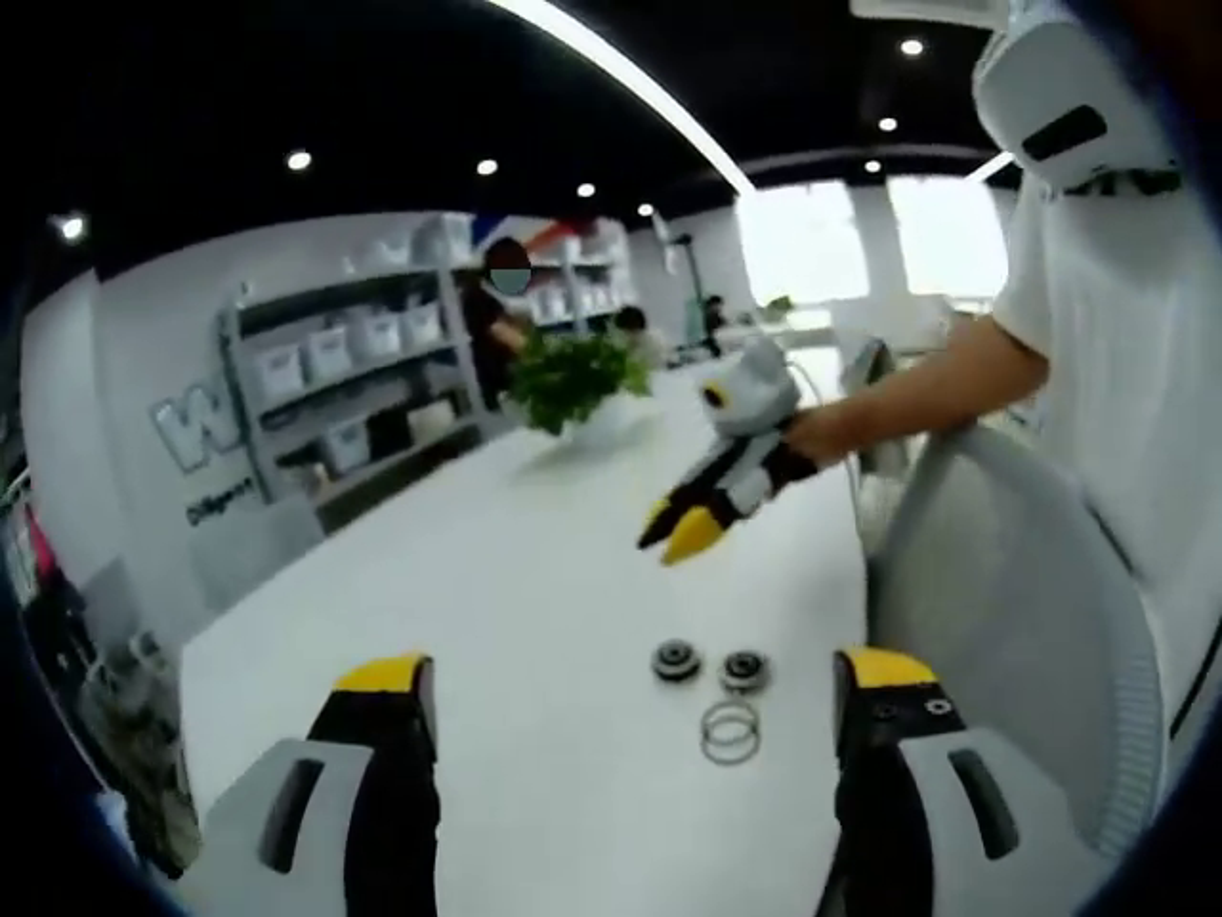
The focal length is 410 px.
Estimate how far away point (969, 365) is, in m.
0.262
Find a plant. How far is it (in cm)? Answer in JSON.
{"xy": [562, 381], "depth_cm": 90.7}
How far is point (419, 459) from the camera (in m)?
2.567
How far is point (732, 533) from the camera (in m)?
0.526
